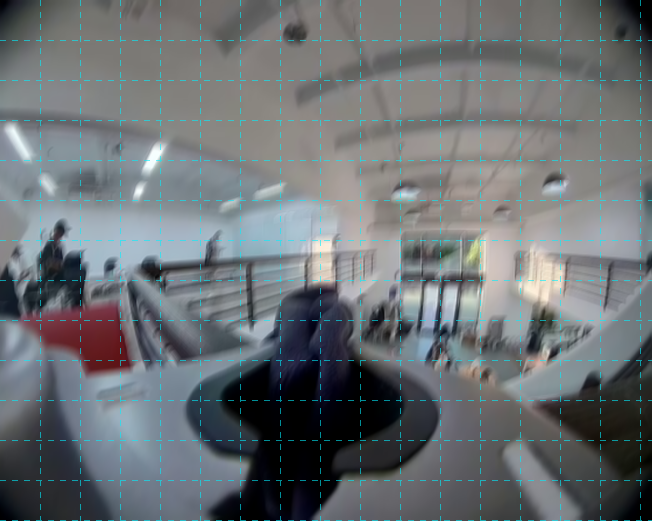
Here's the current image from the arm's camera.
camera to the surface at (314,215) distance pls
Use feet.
Around 17 ft.

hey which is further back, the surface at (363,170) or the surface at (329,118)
The surface at (363,170) lies farther out.

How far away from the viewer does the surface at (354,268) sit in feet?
Maybe 17 ft.

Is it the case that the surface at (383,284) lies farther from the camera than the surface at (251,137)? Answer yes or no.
Yes

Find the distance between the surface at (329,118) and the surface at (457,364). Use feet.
About 24 ft.

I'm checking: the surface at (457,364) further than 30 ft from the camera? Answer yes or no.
No

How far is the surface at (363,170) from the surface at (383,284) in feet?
The distance is about 15 ft.

